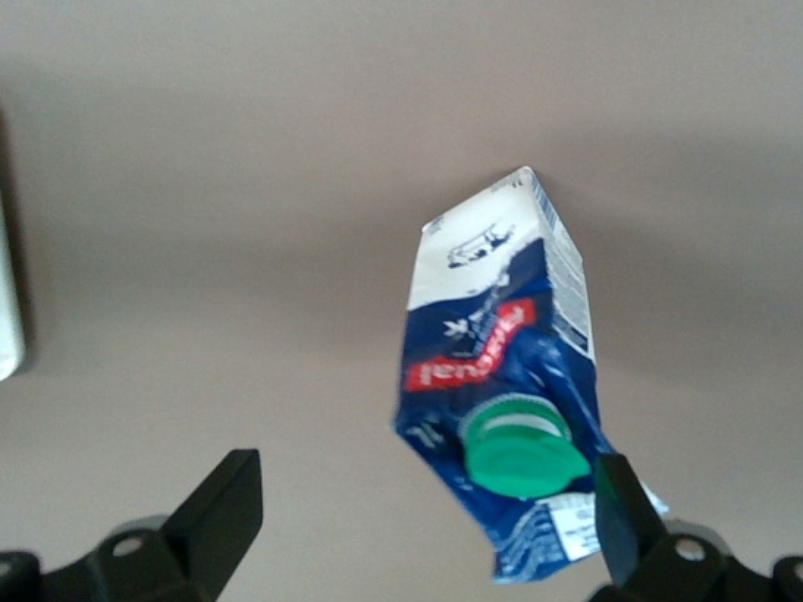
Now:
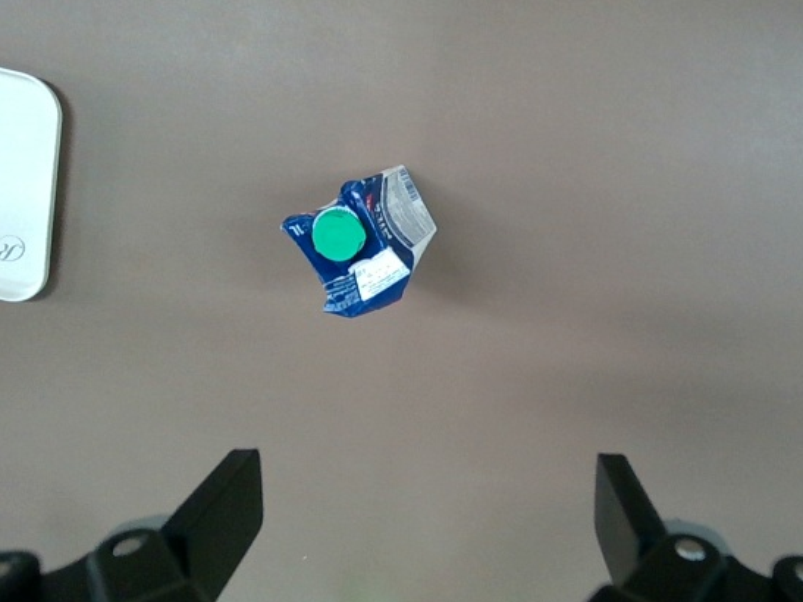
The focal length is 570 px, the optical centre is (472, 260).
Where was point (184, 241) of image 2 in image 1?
[204, 294]
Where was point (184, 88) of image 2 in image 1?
[167, 62]
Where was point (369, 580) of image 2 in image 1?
out of view
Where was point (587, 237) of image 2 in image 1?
out of view
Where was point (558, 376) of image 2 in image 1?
[758, 450]
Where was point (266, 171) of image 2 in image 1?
[314, 186]
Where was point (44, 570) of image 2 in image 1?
on the gripper
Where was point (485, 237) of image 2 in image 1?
[662, 268]
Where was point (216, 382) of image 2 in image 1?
[275, 470]
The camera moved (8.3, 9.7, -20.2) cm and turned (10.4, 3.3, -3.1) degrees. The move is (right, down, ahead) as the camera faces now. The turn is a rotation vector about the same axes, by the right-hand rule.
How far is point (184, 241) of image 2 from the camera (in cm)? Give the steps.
Match in image 1: (204, 294)
Lens distortion: small
With the camera's turn undone = (204, 294) rotated by (-10.4, -3.3, 3.1) degrees = (151, 386)
Disparity in y = 386 − 241 = 145 px
Pixels from centre = 386 − 260 = 126 px
Depth = (focal length × move down − pixels from centre × move ahead) ÷ disparity = (570 × 9.7 − 126 × (-20.2)) ÷ 145 = (5529 − (-2545.2)) ÷ 145 = 8074.2 ÷ 145 = 55.7 cm
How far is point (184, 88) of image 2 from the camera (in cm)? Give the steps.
Match in image 1: (167, 62)
Lens distortion: small
With the camera's turn undone = (167, 62) rotated by (-10.4, -3.3, 3.1) degrees = (148, 151)
Disparity in y = 151 − 88 = 63 px
Pixels from centre = 151 − 260 = -109 px
Depth = (focal length × move down − pixels from centre × move ahead) ÷ disparity = (570 × 9.7 − (-109) × (-20.2)) ÷ 63 = (5529 − 2201.8) ÷ 63 = 3327.2 ÷ 63 = 52.8 cm
